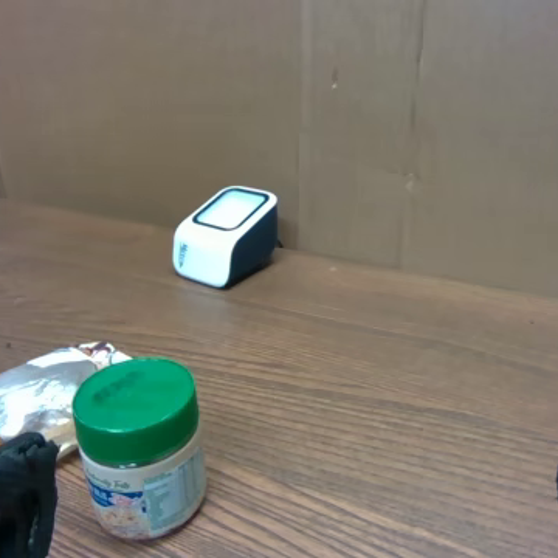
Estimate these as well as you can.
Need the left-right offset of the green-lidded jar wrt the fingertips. Left 98 millimetres
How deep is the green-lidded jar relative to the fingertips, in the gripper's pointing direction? About 139 millimetres
